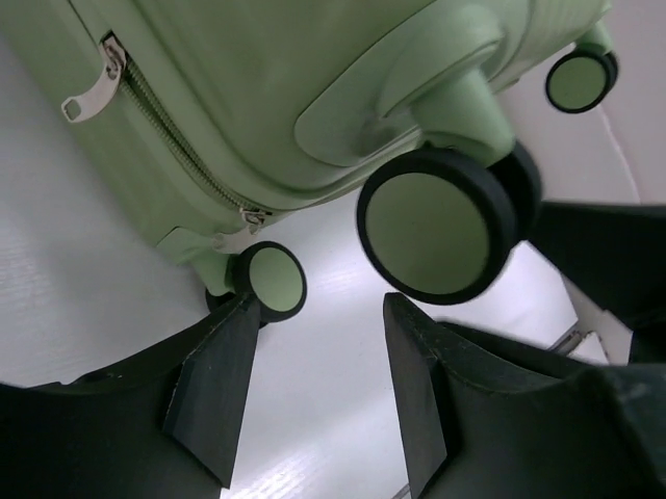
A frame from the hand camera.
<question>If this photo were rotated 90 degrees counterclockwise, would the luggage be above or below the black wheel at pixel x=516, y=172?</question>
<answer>below</answer>
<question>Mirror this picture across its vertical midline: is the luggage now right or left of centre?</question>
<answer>right</answer>
